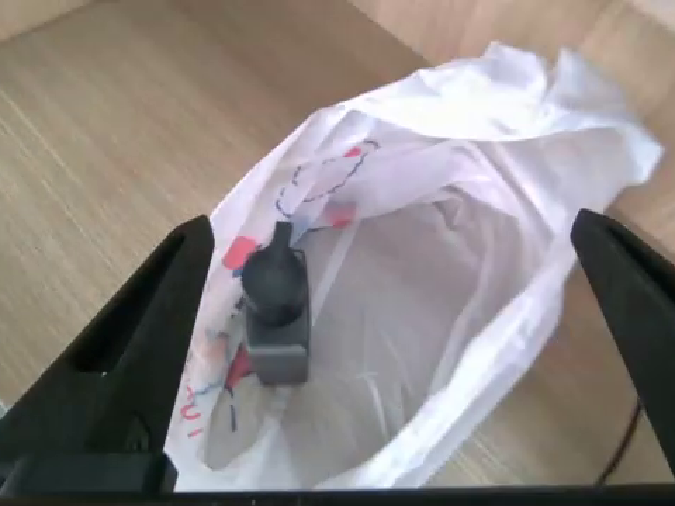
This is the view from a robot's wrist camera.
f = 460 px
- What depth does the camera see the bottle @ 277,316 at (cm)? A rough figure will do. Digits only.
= 24
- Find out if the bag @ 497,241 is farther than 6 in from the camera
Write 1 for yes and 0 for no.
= 1
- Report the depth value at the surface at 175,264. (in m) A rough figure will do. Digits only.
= 0.10
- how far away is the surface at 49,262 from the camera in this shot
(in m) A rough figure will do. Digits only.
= 0.36
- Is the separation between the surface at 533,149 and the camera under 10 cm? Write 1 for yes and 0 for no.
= 0
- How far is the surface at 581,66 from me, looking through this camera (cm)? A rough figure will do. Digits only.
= 24
